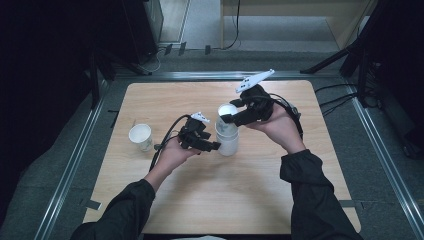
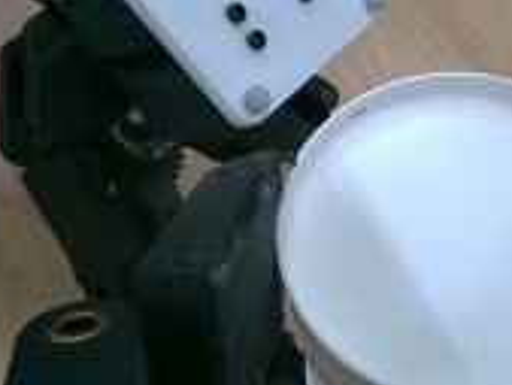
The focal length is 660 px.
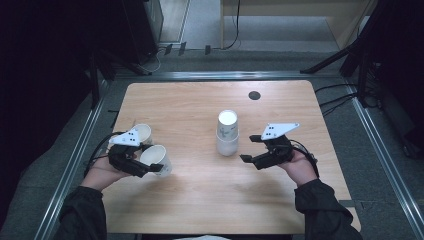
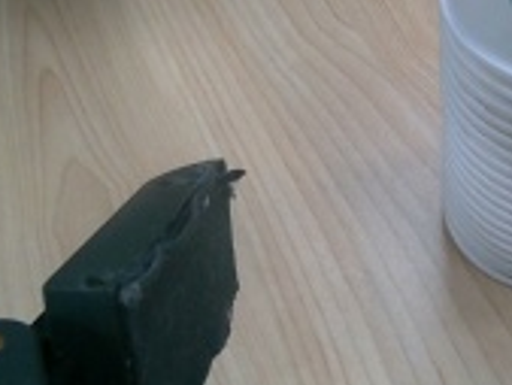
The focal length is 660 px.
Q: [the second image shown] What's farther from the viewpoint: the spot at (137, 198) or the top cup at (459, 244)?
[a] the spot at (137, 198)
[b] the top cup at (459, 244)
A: [a] the spot at (137, 198)
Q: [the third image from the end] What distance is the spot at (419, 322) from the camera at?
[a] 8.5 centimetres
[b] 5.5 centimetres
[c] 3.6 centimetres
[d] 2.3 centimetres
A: [a] 8.5 centimetres
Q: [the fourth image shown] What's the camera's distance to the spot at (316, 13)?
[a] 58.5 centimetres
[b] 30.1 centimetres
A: [b] 30.1 centimetres
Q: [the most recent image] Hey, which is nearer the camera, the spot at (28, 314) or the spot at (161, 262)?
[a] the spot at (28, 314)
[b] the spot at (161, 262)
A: [b] the spot at (161, 262)
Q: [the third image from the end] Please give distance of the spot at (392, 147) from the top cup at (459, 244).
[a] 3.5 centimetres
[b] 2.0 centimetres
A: [b] 2.0 centimetres
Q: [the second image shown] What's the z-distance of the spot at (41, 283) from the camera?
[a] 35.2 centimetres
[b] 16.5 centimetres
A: [a] 35.2 centimetres
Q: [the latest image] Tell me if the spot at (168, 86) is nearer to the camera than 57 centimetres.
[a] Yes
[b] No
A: [a] Yes
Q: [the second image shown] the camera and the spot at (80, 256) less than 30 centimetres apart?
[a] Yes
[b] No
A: [a] Yes
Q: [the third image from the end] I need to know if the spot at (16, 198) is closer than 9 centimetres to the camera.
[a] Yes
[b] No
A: [b] No
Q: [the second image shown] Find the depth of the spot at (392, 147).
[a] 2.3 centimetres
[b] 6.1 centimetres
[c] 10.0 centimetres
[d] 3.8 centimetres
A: [c] 10.0 centimetres
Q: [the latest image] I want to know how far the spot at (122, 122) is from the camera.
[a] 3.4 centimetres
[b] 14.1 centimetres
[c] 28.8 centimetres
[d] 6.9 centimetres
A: [c] 28.8 centimetres
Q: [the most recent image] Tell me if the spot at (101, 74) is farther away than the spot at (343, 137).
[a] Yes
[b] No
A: [a] Yes
